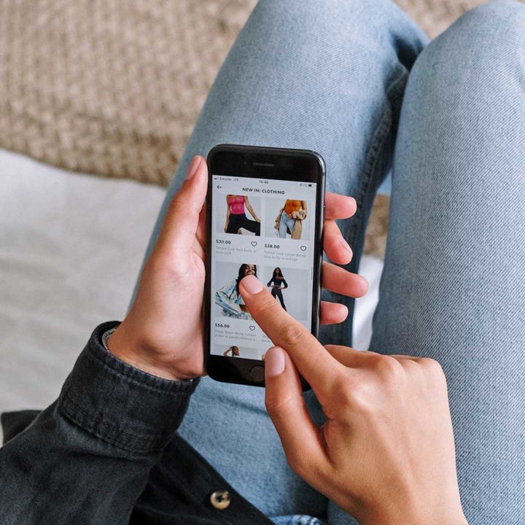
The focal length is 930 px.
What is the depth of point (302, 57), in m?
0.630
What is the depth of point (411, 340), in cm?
56.7
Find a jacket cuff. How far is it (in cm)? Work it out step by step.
Position in the image: (122, 399)
Opposite edges: (70, 373), (176, 427)
Span in pixels = √((176 − 70)² + (427 − 373)²) = 119 px
Actual span ≈ 6.8 cm
Depth = focal length × actual span / span in pixels = 930 × 6.8 / 119 = 53.1 cm
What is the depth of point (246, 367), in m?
0.579
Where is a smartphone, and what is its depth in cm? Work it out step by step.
Position in the image: (259, 247)
Opposite edges: (239, 383), (274, 149)
Span in pixels = √((274 − 239)² + (383 − 149)²) = 237 px
Actual span ≈ 14.3 cm
Depth = focal length × actual span / span in pixels = 930 × 14.3 / 237 = 56.1 cm
